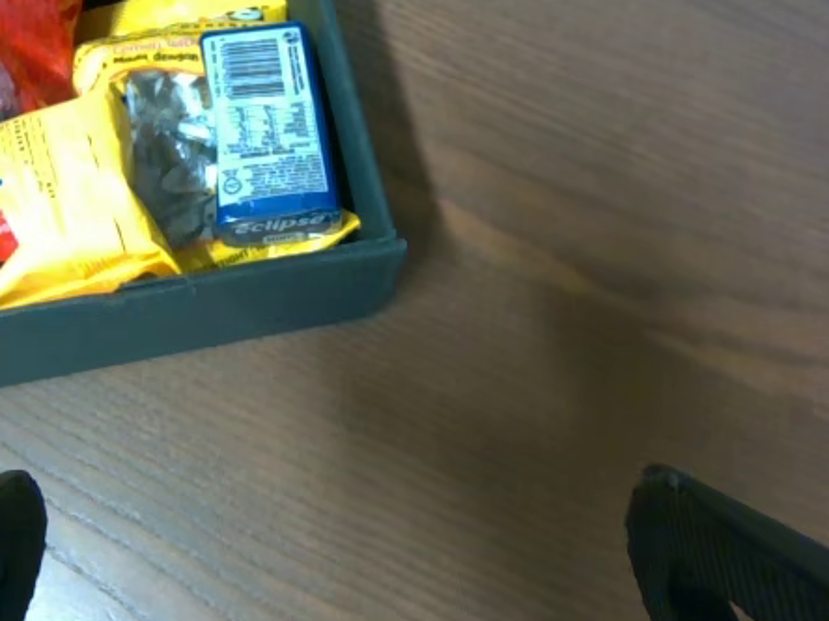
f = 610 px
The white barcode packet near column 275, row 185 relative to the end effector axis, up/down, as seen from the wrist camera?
2.3 centimeters up
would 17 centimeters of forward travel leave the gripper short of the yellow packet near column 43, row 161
no
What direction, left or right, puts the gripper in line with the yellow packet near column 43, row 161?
left
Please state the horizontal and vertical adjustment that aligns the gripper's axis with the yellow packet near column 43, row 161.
8.5 centimeters left / 3.3 centimeters up
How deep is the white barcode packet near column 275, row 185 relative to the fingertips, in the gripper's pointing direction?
approximately 11.3 centimeters
